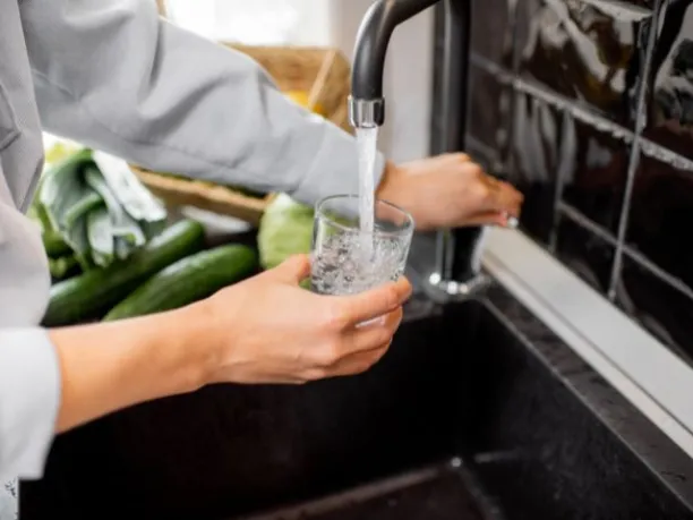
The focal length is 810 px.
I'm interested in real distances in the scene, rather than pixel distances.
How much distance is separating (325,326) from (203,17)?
648 mm

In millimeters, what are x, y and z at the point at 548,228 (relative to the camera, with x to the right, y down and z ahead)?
(221, -35, 892)

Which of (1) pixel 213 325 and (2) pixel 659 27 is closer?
(1) pixel 213 325

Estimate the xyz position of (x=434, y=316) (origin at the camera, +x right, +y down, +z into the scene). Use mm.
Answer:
(91, 59, 841)

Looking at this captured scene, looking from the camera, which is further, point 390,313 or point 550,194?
point 550,194

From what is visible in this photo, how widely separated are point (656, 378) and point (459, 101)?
0.31 metres

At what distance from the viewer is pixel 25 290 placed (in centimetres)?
55

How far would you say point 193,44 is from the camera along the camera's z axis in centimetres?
71

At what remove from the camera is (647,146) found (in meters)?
0.71

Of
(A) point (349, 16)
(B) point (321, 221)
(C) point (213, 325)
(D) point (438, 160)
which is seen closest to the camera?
(C) point (213, 325)

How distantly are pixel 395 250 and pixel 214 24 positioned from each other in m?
0.56

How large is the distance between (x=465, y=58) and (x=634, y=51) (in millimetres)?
147

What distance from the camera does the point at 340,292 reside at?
64 cm

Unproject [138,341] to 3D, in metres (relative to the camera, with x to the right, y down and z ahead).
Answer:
(-0.13, 0.05, 0.49)

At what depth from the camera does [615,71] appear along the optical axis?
735 mm

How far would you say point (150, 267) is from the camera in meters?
0.83

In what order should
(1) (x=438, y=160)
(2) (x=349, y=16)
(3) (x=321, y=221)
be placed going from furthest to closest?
(2) (x=349, y=16) > (1) (x=438, y=160) > (3) (x=321, y=221)

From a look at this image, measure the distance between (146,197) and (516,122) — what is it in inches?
16.5

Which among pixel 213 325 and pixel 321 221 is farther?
pixel 321 221

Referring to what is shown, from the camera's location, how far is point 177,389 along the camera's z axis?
0.52m

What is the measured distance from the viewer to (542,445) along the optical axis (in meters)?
0.76

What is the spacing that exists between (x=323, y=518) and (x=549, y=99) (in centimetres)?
51

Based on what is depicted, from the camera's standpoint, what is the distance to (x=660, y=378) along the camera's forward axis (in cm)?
71
